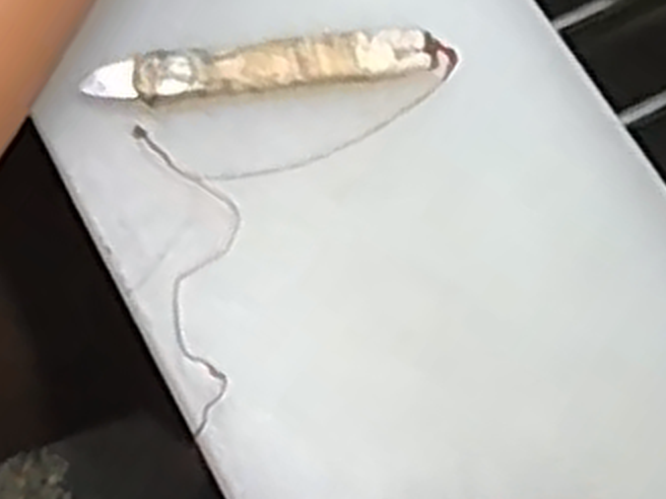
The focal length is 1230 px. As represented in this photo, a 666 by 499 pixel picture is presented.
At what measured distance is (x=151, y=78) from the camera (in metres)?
0.561

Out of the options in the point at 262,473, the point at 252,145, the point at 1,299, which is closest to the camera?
the point at 262,473

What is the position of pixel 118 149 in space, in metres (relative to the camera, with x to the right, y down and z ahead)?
(-0.098, -0.046, 0.558)

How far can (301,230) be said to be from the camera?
1.794 ft

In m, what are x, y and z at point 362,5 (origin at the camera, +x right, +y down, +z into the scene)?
(0.015, -0.122, 0.612)

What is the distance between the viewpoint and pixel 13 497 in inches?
48.71

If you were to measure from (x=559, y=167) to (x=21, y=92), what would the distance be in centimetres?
24.2

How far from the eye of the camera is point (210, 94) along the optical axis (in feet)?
1.845

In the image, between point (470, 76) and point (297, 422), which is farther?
point (470, 76)

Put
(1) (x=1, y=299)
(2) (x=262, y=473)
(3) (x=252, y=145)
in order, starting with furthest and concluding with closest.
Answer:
(1) (x=1, y=299)
(3) (x=252, y=145)
(2) (x=262, y=473)

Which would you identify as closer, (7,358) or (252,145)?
(252,145)

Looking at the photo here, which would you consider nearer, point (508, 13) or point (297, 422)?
point (297, 422)

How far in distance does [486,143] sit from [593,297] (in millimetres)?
85

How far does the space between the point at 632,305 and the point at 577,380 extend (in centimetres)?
4.2

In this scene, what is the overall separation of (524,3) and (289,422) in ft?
0.805

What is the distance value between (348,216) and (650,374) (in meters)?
0.143

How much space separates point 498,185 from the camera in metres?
0.553

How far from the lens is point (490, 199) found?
1.805 ft

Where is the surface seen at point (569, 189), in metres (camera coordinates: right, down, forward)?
(0.104, -0.027, 0.554)

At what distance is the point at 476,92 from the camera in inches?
22.72

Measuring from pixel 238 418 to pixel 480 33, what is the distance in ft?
0.735

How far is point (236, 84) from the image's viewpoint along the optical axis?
564 millimetres

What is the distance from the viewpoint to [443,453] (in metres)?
0.512
